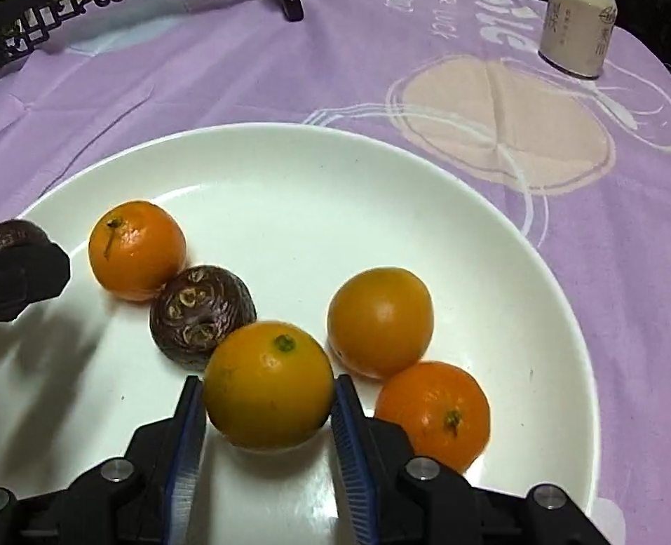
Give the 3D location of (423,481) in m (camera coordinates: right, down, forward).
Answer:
(0.017, 0.038, 0.072)

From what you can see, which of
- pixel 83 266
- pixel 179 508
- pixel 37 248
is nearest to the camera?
pixel 179 508

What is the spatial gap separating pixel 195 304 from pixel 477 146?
186 millimetres

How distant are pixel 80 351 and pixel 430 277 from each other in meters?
0.147

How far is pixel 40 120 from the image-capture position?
0.911 feet

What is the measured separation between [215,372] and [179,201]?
0.381ft

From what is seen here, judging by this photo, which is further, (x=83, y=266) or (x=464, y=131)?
(x=464, y=131)

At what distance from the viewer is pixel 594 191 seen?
217mm

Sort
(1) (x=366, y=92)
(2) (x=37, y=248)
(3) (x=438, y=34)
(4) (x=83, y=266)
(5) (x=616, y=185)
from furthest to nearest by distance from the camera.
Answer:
1. (3) (x=438, y=34)
2. (1) (x=366, y=92)
3. (5) (x=616, y=185)
4. (4) (x=83, y=266)
5. (2) (x=37, y=248)

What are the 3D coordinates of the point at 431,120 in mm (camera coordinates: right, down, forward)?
(62, -94, 256)

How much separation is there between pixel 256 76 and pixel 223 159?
5.32 inches

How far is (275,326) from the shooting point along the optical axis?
10.8 cm

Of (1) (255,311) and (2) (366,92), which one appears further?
(2) (366,92)

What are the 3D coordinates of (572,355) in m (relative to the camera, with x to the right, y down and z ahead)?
(0.081, 0.027, 0.128)

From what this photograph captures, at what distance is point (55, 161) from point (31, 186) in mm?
24

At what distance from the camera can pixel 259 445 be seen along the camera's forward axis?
0.328 feet

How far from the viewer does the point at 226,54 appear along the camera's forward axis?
321 millimetres

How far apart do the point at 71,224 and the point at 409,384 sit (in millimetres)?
164

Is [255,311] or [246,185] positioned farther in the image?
[246,185]

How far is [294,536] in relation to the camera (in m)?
0.119

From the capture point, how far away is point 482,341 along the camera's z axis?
0.153m

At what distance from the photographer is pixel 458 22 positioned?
0.367 meters

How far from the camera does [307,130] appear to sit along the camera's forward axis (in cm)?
19.3
